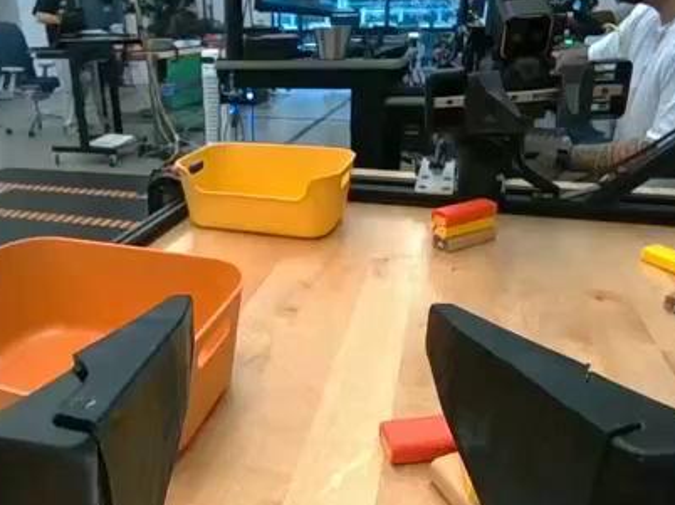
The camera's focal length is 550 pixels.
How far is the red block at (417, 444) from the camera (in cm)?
30.7
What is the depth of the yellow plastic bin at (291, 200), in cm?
64.7
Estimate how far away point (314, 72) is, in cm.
129.6
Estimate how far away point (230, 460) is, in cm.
31.5
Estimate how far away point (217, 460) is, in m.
0.316
